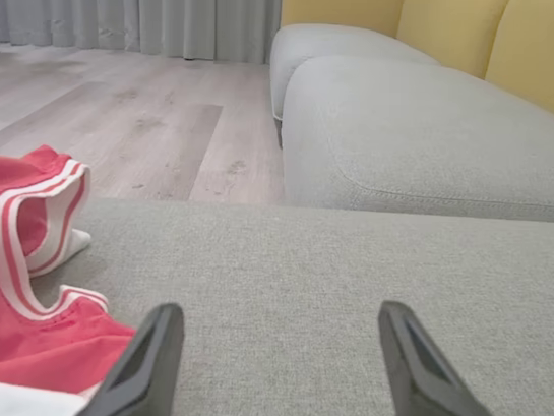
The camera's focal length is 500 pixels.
### Given 490 cm, is pixel column 365, row 18 nearer the camera than that? Write 1 for yes and 0 for no.
1

### Quick one: pixel column 369, row 139 nearer the lens than pixel column 270, row 313? Write 1 for yes and 0 for no.
0

### What is the distance between the camera and pixel column 316, row 378? I need it in cm. Roughly is fine. Leave out the unit.
23

### Which is nearer to the camera, would you say: pixel column 387, row 86 or pixel column 365, row 53?
pixel column 387, row 86

### Pixel column 320, row 3 is how far from the camera? I need it in cm. Roughly is fine. Leave out the unit.
273

